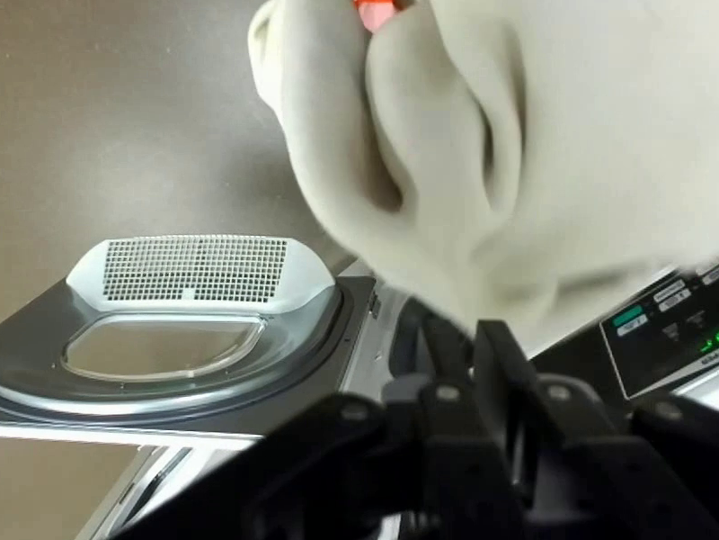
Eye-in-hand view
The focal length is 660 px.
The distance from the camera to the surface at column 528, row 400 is 5.1 in.
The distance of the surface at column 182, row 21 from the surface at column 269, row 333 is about 30.9 in.
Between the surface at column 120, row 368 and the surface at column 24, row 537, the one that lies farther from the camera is the surface at column 24, row 537.
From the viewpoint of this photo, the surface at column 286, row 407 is 31.1 in away.
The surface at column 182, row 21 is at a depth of 55.2 in.
